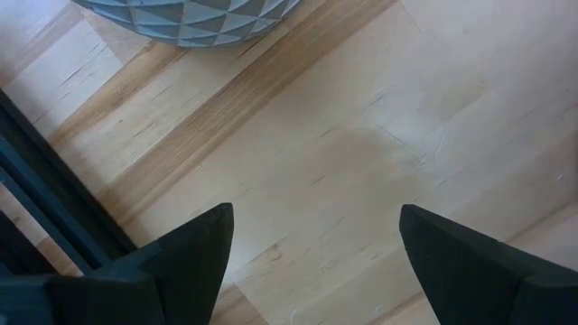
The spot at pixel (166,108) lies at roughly 17.4 centimeters from the camera.
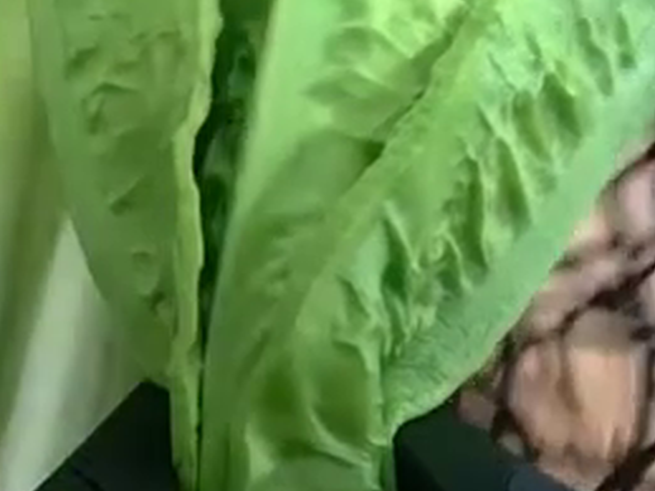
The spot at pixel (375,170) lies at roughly 7.7 centimeters from the camera.
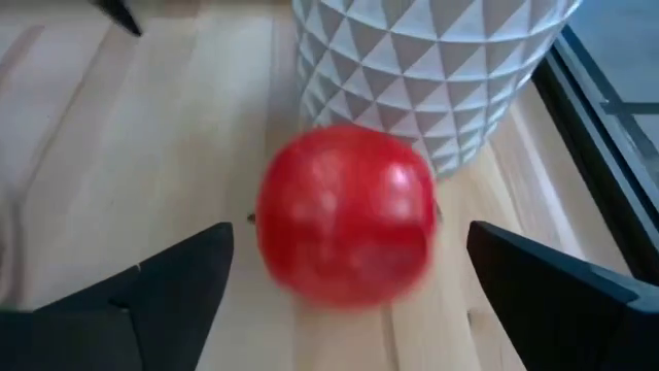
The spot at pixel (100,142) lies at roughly 23.0 centimeters from the camera.
